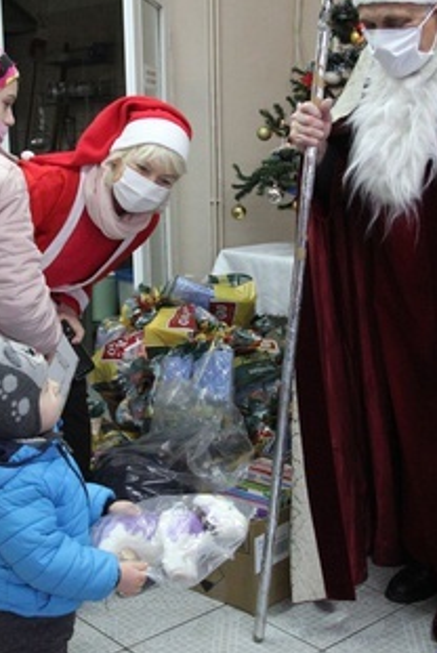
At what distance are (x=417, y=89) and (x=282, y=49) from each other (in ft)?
7.95

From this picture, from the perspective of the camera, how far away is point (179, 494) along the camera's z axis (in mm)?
2791

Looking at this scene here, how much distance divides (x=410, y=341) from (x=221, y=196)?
2185mm

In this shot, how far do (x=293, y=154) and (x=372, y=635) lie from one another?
1.93 m

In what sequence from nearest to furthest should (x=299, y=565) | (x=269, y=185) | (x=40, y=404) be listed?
(x=40, y=404), (x=299, y=565), (x=269, y=185)

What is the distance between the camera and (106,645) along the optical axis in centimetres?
237

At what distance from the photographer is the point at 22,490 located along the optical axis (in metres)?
1.54

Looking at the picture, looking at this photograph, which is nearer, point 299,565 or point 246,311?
point 299,565

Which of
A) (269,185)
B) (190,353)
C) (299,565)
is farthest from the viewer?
(269,185)

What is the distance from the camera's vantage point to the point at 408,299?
234 cm

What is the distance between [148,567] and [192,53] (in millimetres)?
3121

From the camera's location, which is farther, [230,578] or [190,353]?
[190,353]

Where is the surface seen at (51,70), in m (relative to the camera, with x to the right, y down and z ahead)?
(-0.96, -1.47, 5.61)

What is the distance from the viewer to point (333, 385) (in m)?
2.42

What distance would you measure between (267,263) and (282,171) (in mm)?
363

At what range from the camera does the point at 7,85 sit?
211cm

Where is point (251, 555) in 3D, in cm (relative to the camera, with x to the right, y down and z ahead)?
(8, 58, 248)

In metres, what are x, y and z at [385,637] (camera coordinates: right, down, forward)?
(0.41, 0.76, 2.39)

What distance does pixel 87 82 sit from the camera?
18.1ft

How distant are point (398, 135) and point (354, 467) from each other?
32.8 inches

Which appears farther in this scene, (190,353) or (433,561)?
(190,353)

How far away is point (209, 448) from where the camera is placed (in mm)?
2914

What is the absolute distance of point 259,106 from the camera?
14.8 ft
